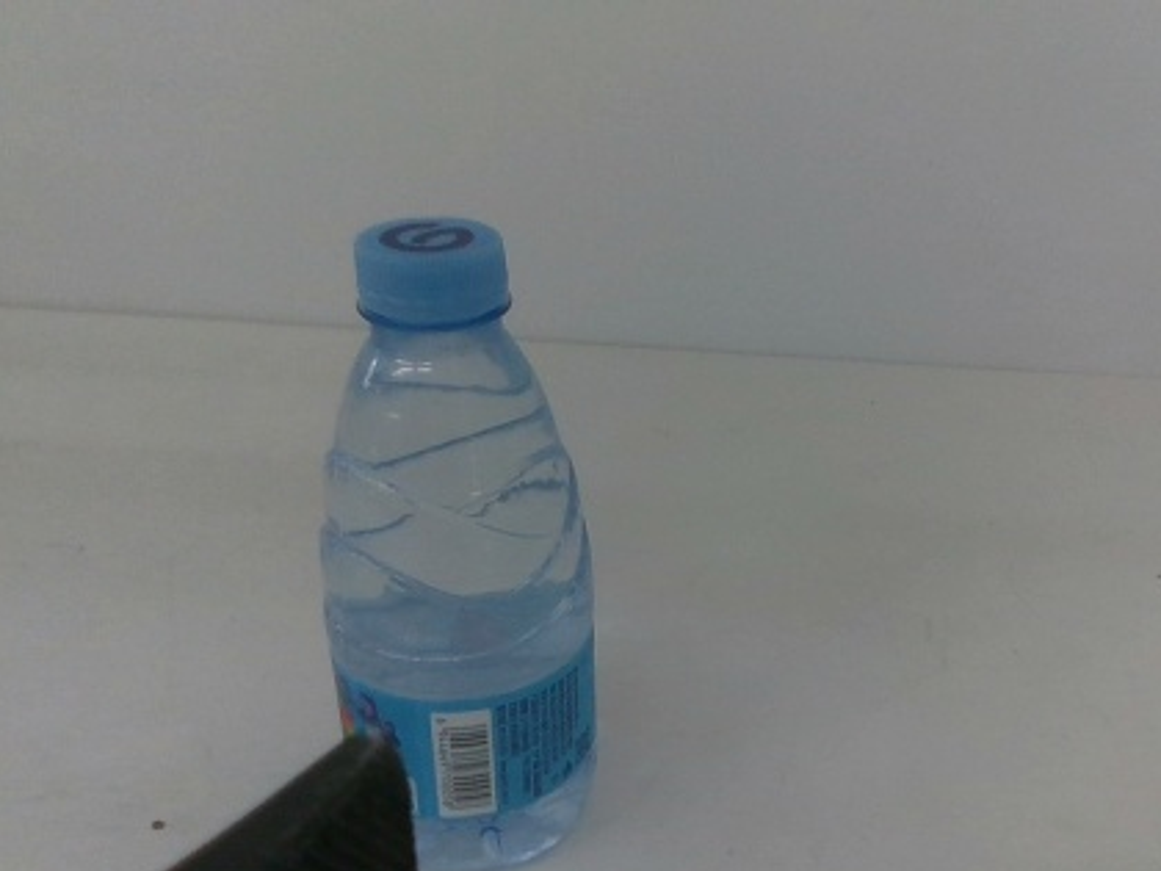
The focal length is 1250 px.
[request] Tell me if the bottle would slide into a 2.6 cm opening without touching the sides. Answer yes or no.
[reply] No.
